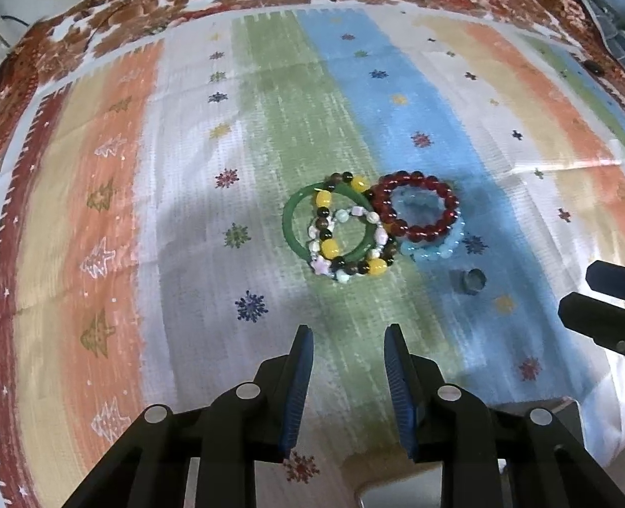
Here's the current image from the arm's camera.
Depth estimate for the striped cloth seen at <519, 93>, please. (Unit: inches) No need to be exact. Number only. 13
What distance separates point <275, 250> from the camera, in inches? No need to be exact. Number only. 9
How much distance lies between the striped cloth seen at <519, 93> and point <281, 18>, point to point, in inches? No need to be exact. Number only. 16
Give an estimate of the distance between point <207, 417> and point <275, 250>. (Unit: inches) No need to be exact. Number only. 7
